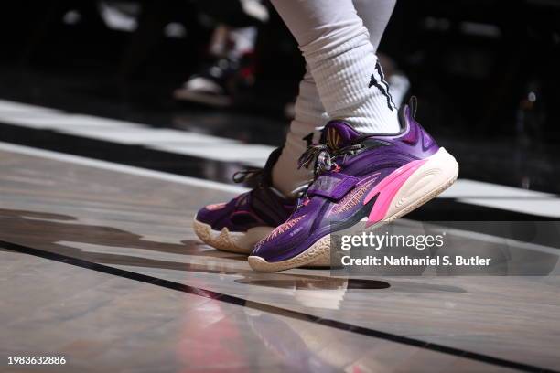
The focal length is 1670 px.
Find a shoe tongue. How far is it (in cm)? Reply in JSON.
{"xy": [339, 134], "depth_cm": 215.9}
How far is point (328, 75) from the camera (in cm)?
215.2
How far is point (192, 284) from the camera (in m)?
2.009
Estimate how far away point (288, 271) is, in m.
2.146
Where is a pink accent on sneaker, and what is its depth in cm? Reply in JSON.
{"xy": [389, 190], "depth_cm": 211.6}
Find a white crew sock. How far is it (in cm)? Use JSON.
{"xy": [299, 139], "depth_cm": 228.1}
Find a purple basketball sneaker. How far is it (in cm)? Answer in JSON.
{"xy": [357, 189], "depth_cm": 212.1}
